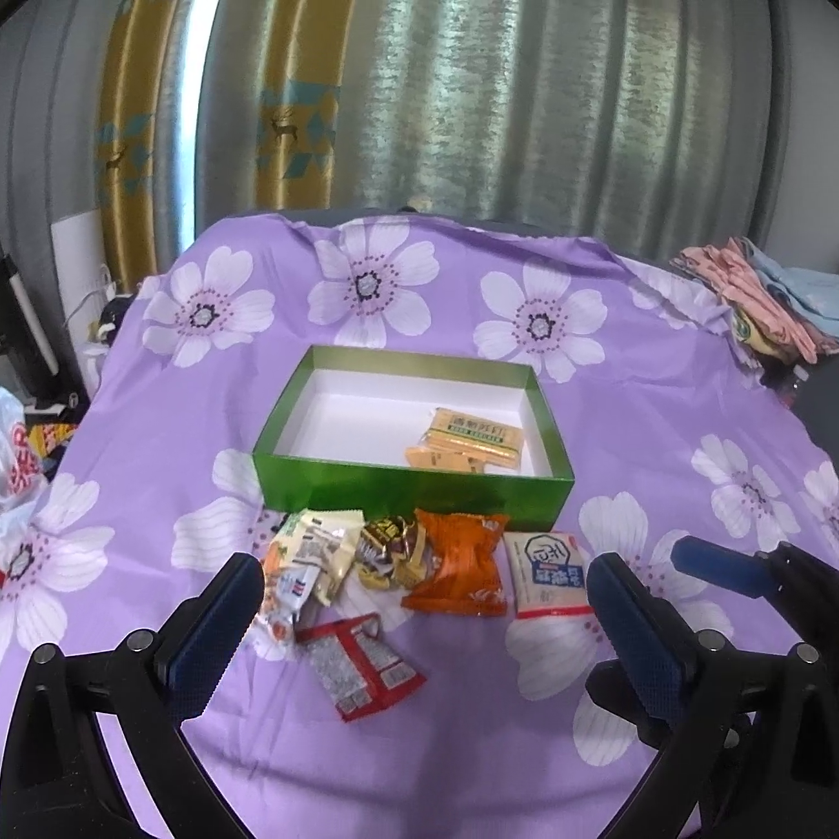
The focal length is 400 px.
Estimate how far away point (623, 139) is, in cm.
81.2
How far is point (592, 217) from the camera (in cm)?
97.6
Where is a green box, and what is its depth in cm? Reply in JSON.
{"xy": [350, 403], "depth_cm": 48.4}
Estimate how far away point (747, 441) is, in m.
0.547
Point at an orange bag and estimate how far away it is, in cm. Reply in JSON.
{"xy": [464, 586], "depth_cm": 27.3}
